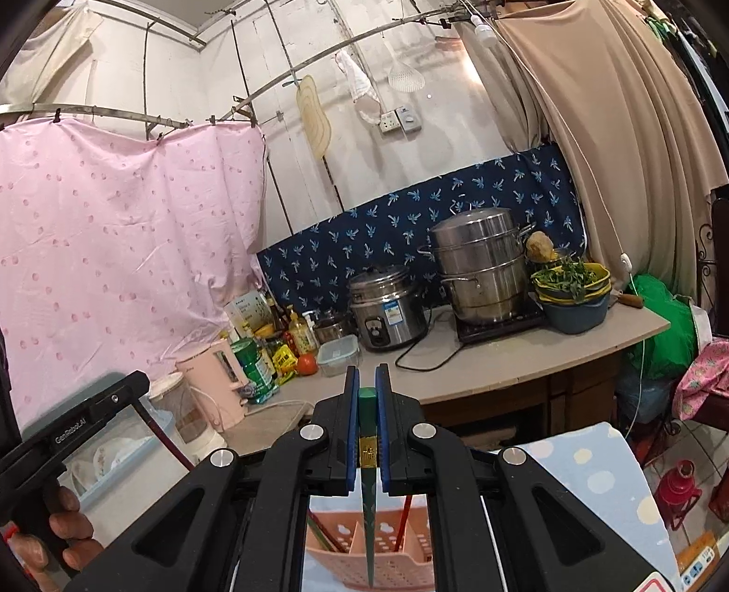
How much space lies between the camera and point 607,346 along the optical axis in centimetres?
52.2

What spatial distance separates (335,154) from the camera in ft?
4.060

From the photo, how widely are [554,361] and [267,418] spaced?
0.775 meters

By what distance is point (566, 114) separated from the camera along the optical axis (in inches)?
27.97

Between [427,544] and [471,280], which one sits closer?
[427,544]

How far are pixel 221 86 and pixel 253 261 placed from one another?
1131mm

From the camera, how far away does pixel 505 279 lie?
2.493ft

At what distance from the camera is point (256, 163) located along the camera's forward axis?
125.0 cm

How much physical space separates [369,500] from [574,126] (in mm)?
1205

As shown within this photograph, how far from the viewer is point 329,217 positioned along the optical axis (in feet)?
4.342

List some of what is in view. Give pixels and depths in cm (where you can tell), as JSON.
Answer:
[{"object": "desk", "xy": [531, 359], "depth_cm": 63.3}, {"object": "rice cooker", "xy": [388, 305], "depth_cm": 94.9}, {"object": "pink curtain", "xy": [119, 242]}, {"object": "steel steamer pot", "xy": [482, 266], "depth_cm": 75.7}]

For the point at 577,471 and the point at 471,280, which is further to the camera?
the point at 471,280

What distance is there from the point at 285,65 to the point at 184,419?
1659mm

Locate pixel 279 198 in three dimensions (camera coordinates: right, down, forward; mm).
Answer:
(-427, -491, 1356)

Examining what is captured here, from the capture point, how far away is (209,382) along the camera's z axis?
0.718m

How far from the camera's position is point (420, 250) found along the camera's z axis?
3.795ft

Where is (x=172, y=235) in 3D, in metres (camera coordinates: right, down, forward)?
(-0.718, -0.231, 0.894)

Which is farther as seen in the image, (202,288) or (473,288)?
(202,288)
